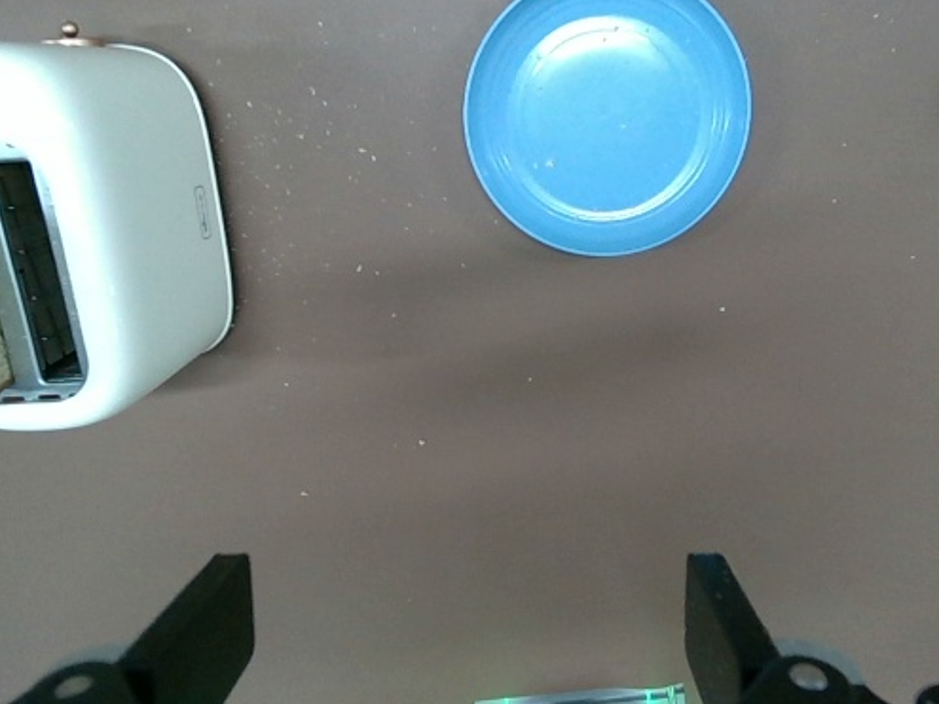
**Question:** With 70 centimetres more along my pointing direction, would I still be short of the blue plate at 607,111?
**Answer:** No.

**Question:** What's the sideways correction so the jaws line up with the blue plate at 607,111? Reply in plain English.
**Answer:** For the blue plate at 607,111: 7.4 centimetres to the right.

**Question:** In the wrist-mounted camera's frame, is an up or a down shift needed to point at the blue plate at 607,111? Reply in plain English.
**Answer:** Up.

